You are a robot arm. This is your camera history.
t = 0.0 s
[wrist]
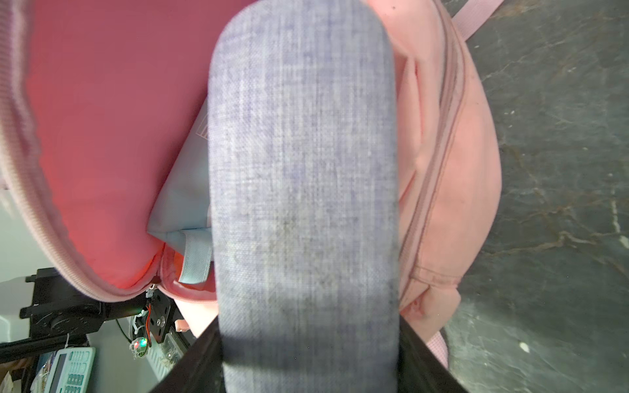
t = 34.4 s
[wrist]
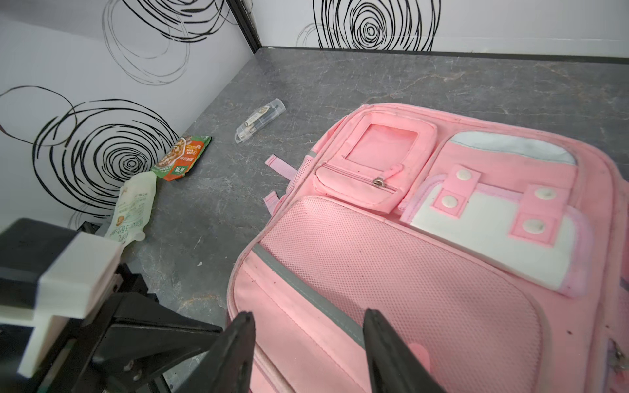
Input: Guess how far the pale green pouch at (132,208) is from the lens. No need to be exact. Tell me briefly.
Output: Maybe 54 centimetres.
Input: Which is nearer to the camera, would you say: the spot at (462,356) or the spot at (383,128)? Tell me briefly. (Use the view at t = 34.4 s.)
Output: That would be the spot at (462,356).
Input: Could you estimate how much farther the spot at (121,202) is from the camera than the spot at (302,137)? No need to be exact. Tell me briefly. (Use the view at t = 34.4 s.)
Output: Close to 10 centimetres.
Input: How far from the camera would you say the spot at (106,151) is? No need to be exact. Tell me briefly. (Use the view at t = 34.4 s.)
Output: About 59 centimetres.
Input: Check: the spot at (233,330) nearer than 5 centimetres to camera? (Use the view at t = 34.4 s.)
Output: no
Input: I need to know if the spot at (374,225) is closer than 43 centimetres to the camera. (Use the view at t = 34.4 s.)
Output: yes
